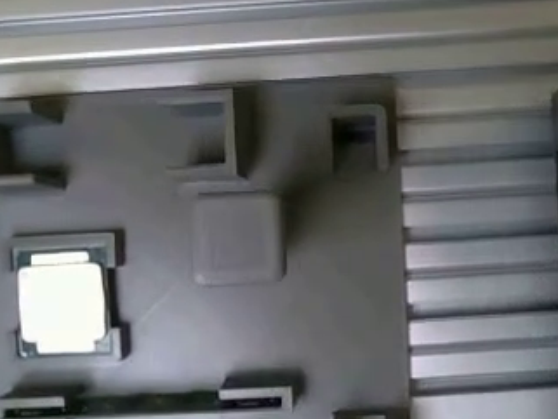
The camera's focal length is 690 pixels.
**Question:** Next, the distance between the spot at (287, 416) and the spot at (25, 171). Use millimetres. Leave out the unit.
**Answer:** 181

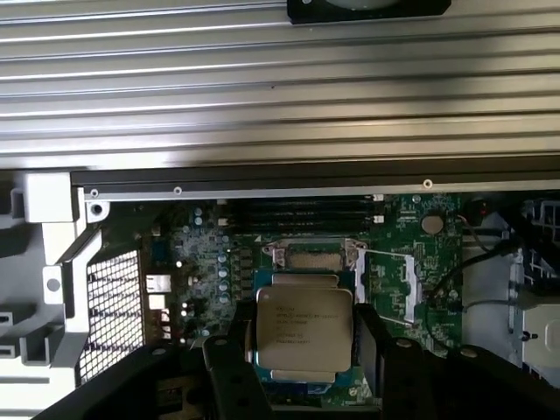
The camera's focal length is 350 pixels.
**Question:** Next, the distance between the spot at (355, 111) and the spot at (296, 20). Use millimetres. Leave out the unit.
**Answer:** 109

